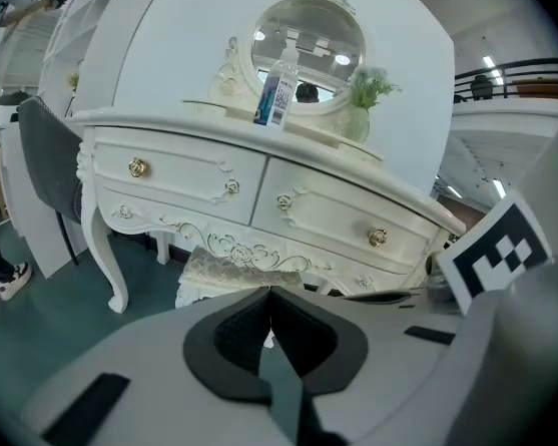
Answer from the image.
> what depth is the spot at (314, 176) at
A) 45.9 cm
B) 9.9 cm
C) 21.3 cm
C
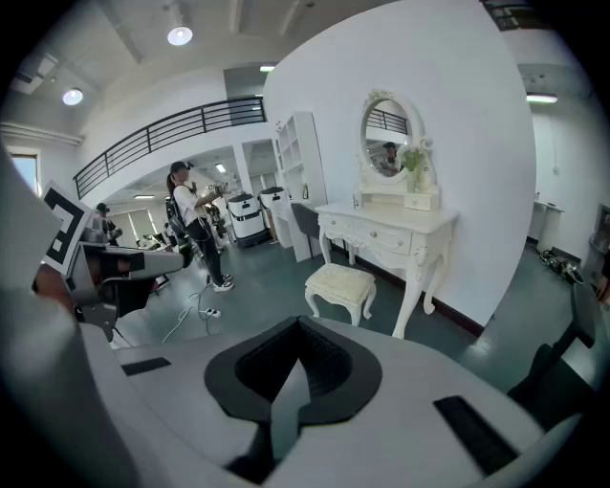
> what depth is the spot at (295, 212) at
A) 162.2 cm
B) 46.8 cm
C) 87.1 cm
A
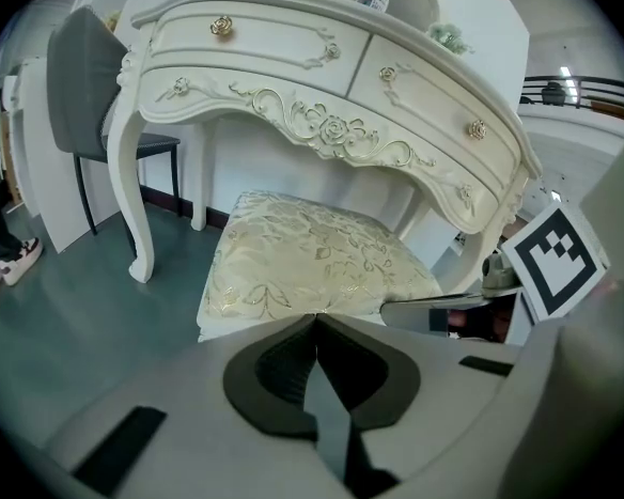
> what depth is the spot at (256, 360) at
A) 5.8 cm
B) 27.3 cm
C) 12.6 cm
A
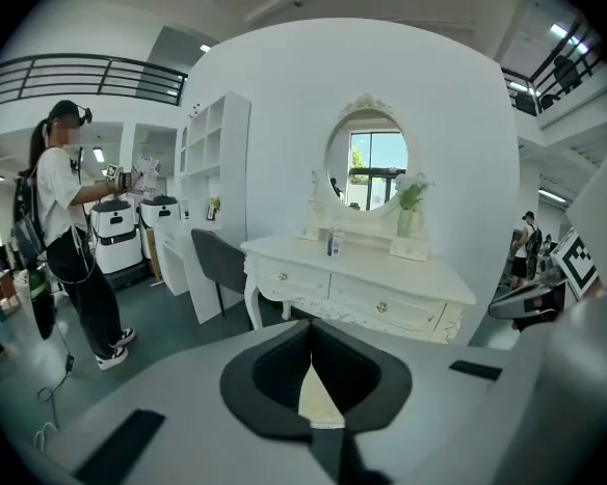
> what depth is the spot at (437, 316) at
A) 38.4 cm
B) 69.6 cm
A
